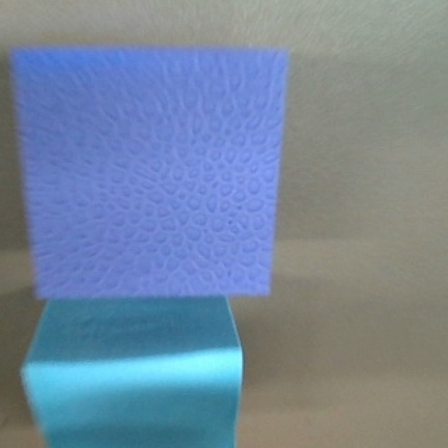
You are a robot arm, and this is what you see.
Side to side, the width of the purple block at 150,144 is about 6cm.
In this image, the depth of the blue block at 132,380 is roughly 14cm.
In the real scene, the blue block at 132,380 and the purple block at 150,144 are separated by 6cm, point to point.
